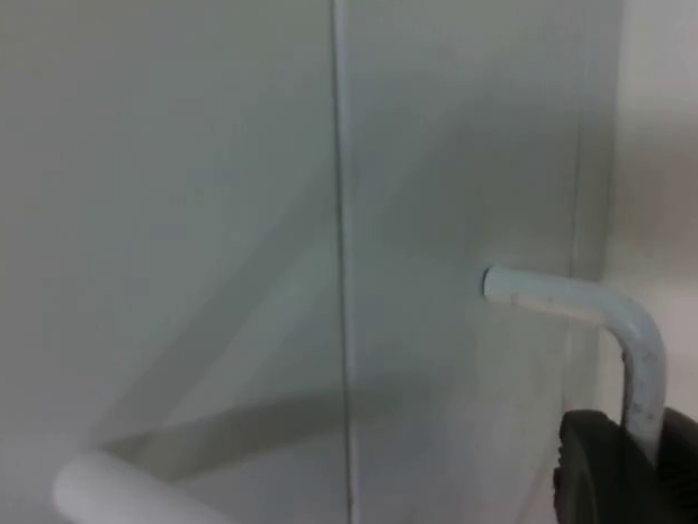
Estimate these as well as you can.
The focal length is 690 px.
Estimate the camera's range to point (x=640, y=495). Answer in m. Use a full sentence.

In camera coordinates, point (x=640, y=495) has a depth of 0.089 m.

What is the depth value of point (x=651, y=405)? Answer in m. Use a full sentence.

The depth of point (x=651, y=405) is 0.108 m.

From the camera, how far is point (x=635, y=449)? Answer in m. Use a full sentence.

In this image, the depth of point (x=635, y=449) is roughly 0.102 m.

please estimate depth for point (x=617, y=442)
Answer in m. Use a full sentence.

Along the camera's viewing axis, point (x=617, y=442) is 0.103 m out.

